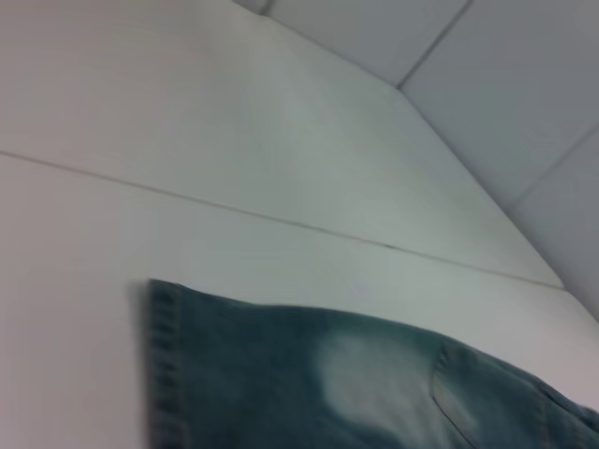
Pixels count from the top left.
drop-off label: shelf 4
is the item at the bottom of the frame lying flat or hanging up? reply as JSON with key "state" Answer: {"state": "lying flat"}
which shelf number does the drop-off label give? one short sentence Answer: The label says shelf 4.
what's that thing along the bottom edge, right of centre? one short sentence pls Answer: It's a blue denim garment.
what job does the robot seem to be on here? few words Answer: Probably handling or folding clothes
Estimate how far from the lens the shorts at pixel <355, 383> is. Report lengths in centimeters. Number only. Answer: 38.9
